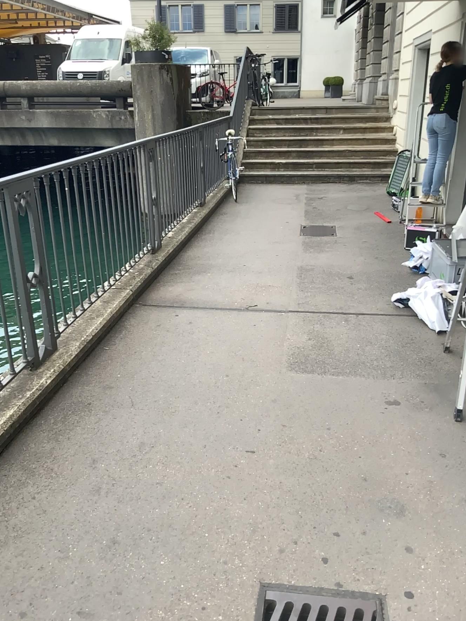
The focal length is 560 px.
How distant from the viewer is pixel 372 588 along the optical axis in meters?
1.86

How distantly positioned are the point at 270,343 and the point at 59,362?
1308mm

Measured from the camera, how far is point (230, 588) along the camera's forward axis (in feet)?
6.13

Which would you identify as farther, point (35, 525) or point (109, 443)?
point (109, 443)

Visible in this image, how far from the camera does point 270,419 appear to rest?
2789 mm

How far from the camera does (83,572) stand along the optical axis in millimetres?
1913

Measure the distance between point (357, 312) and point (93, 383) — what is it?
199 cm

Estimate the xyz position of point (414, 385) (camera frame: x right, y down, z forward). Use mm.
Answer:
(1000, 415, 3075)

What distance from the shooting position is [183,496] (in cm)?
227

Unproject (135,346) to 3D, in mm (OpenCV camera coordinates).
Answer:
(-622, 231, 3592)

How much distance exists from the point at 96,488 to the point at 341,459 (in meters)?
1.06

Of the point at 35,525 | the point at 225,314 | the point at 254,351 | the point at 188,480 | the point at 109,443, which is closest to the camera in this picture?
the point at 35,525

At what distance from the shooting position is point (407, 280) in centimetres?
475

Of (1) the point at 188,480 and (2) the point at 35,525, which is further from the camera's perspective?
(1) the point at 188,480

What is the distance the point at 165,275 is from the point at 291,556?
10.6 ft

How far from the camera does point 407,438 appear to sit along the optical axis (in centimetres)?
262

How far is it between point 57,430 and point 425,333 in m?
2.41

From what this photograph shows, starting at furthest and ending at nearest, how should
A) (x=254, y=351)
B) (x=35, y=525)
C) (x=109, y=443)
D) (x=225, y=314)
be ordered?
(x=225, y=314) → (x=254, y=351) → (x=109, y=443) → (x=35, y=525)

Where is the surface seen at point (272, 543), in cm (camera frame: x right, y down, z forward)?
(15, 85, 205)

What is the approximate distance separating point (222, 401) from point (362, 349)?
107cm

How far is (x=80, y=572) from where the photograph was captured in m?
1.91

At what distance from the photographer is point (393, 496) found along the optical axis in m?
2.26
